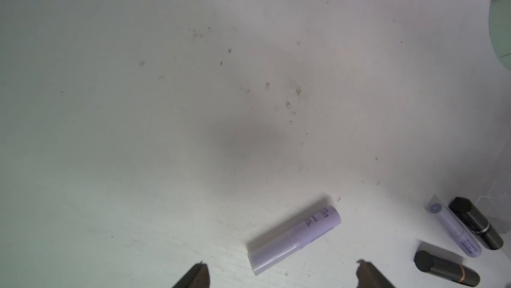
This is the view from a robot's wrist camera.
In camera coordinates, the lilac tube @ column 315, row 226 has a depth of 17 centimeters.
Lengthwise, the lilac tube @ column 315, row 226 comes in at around 8 centimeters.
